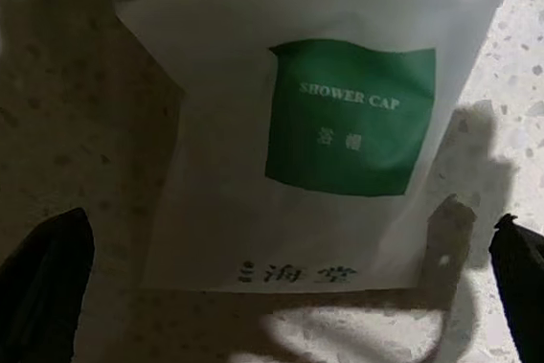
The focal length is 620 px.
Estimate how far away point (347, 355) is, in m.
0.173
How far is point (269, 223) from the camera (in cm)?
12.5
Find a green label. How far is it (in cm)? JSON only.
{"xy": [354, 91], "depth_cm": 10.7}
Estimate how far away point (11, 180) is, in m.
0.150
